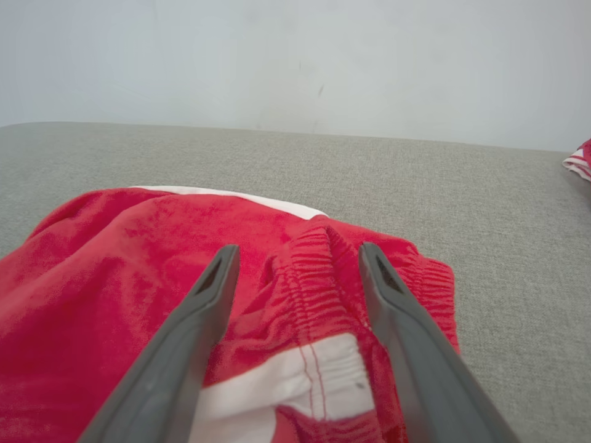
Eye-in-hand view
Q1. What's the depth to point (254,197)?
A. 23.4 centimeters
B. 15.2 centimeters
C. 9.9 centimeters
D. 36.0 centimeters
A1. A. 23.4 centimeters

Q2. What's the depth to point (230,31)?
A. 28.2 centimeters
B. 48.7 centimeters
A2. B. 48.7 centimeters

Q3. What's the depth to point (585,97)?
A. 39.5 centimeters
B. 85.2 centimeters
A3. A. 39.5 centimeters

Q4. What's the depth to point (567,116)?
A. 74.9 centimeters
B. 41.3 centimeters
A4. B. 41.3 centimeters

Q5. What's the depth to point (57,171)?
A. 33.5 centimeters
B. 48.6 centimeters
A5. A. 33.5 centimeters

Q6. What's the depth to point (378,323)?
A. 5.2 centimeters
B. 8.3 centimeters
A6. B. 8.3 centimeters

